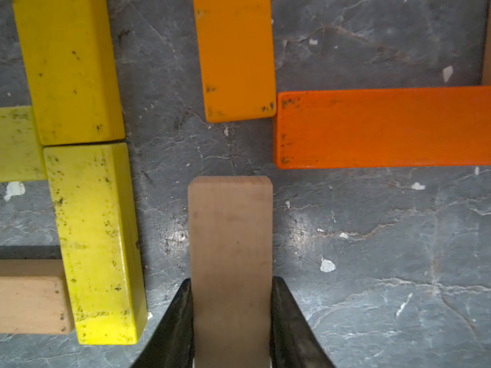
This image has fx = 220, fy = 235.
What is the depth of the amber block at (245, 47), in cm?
8.3
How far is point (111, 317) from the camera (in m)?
0.104
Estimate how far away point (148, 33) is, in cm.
9.6
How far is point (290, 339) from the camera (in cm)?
6.4
